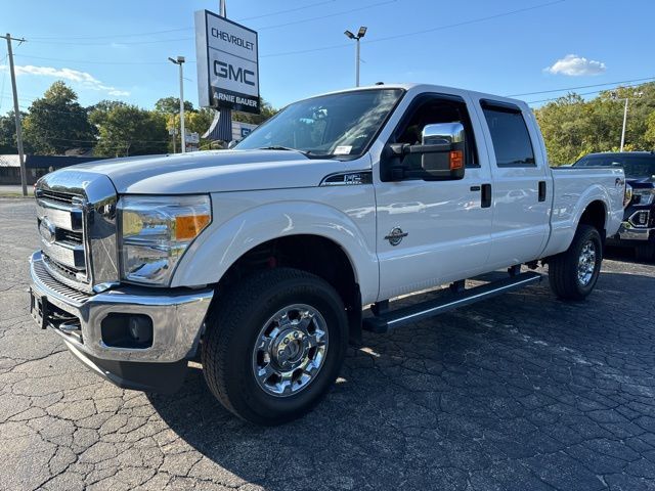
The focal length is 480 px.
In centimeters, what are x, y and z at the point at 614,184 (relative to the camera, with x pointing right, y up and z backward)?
(353, 75, -588)

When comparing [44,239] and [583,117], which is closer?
[44,239]

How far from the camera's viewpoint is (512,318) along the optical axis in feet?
16.4

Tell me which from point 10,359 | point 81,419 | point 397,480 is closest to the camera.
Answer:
point 397,480

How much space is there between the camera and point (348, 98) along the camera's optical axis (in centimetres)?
383

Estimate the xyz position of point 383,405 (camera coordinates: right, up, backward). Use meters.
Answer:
(0.37, -1.05, -3.13)

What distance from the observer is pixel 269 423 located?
2783 mm

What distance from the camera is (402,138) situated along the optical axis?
357cm

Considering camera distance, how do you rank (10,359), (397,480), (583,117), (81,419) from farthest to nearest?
(583,117)
(10,359)
(81,419)
(397,480)

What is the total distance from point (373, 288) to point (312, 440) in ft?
3.42

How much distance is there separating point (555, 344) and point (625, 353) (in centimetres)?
55

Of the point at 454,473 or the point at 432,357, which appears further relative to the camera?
the point at 432,357

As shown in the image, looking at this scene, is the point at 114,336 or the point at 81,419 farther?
the point at 81,419

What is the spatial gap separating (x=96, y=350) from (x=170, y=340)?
0.40 metres

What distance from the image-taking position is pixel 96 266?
8.16ft

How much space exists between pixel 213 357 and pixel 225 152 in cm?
143

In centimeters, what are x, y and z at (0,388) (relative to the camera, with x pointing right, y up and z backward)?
(-227, -99, -332)

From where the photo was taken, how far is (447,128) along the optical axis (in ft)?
9.57

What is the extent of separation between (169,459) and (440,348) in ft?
7.99

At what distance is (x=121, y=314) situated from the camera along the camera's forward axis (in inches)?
94.0

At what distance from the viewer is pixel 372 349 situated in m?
4.11

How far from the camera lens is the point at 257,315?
102 inches

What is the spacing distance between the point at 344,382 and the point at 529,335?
6.83 ft
